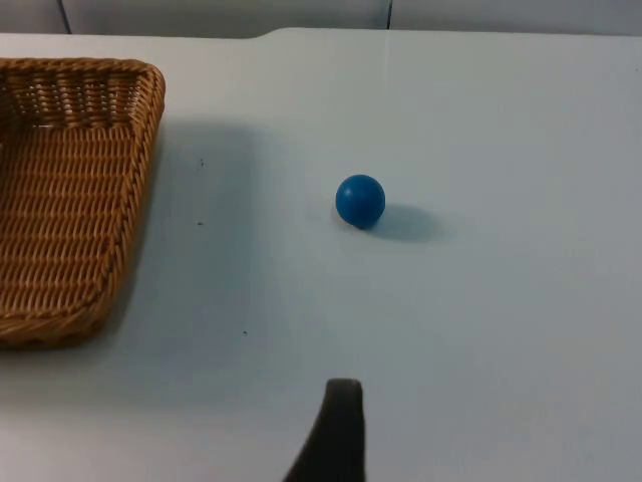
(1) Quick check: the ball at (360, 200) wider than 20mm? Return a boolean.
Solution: true
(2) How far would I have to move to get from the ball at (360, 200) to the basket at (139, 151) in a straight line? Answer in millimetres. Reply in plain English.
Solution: The distance separating the ball at (360, 200) and the basket at (139, 151) is roughly 193mm.
